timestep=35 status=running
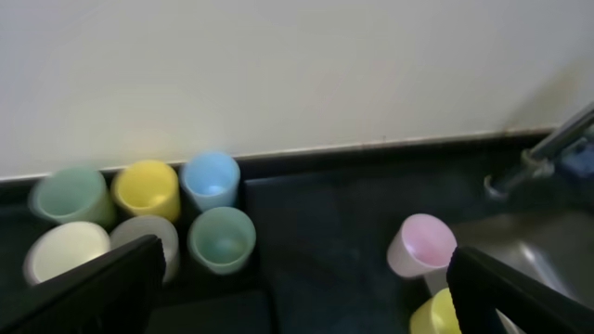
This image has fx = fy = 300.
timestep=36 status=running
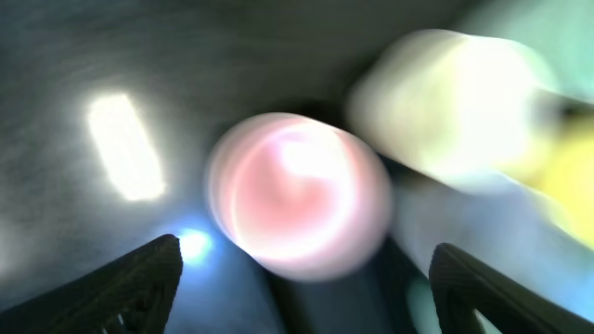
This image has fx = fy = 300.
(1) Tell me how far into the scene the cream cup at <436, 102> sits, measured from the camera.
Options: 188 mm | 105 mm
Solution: 188 mm
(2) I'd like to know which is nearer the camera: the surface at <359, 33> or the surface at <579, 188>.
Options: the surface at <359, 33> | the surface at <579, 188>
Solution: the surface at <579, 188>
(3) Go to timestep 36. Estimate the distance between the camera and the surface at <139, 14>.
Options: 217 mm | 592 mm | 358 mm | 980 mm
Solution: 217 mm
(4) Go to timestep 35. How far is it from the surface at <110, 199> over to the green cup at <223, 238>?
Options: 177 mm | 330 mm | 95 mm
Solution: 177 mm
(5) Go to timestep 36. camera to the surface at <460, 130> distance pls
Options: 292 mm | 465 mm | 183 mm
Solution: 183 mm
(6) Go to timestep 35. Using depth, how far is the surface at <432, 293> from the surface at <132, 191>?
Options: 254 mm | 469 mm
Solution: 469 mm
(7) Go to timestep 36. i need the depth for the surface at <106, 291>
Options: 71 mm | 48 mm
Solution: 71 mm
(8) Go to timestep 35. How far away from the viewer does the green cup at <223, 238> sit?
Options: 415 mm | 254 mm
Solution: 415 mm
